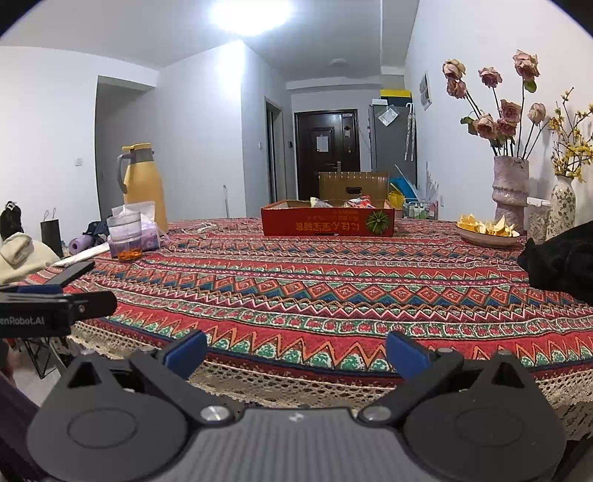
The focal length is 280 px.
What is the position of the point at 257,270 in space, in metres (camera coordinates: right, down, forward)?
(-0.067, 0.005, 0.457)

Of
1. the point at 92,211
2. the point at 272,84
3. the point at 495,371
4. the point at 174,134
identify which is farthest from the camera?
the point at 272,84

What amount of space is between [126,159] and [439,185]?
2172 mm

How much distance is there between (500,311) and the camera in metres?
0.27

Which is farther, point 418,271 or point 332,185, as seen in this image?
point 332,185

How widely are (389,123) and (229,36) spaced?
225.5 centimetres

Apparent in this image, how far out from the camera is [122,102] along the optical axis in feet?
10.05

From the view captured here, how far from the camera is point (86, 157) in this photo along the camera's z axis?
7.112 ft

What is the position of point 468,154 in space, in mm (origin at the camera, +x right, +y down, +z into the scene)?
(969, -644, 1256)

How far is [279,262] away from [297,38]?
3613 mm

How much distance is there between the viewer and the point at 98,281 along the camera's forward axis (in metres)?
0.42

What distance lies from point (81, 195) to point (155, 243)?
8.506 ft

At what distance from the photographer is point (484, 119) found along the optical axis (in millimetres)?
530

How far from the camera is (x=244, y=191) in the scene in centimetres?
313.6

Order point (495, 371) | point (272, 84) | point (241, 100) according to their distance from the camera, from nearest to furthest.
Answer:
point (495, 371) → point (241, 100) → point (272, 84)

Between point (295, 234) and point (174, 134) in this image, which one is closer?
point (295, 234)

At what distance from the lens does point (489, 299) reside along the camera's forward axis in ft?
0.99

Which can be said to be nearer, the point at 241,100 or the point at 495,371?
the point at 495,371

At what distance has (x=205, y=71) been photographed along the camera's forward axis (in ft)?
8.86

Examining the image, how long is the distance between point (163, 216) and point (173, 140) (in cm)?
297.0

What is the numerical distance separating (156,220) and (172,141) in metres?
3.02

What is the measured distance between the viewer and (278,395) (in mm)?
213

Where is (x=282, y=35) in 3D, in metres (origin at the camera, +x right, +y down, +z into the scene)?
(-0.200, -2.891, 2.535)
